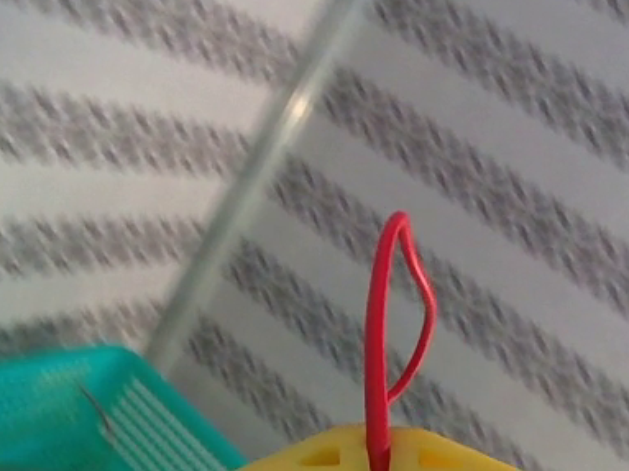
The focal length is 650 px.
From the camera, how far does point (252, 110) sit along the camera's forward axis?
0.82 metres

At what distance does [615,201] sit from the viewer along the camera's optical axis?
682mm

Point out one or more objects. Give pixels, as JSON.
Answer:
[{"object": "red cable", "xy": [388, 320]}]

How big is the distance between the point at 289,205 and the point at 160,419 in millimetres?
312

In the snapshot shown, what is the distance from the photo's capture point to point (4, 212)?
2.040ft

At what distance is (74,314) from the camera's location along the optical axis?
2.606 ft

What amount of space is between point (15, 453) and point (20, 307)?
0.15 meters

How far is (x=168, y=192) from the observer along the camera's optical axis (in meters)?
0.79

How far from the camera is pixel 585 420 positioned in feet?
2.33

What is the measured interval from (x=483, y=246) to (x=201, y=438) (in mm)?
386

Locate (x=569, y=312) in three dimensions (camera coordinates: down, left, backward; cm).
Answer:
(8.8, -29.0, -71.2)

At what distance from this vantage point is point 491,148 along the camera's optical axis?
0.74 metres

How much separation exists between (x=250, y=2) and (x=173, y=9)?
0.10m

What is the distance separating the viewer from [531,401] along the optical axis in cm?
73.8

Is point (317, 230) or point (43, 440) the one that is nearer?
point (43, 440)

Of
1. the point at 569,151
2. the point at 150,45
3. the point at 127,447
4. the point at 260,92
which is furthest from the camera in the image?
the point at 260,92

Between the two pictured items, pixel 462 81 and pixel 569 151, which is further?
pixel 462 81

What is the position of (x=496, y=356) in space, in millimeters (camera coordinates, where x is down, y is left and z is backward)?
(145, -217, -755)
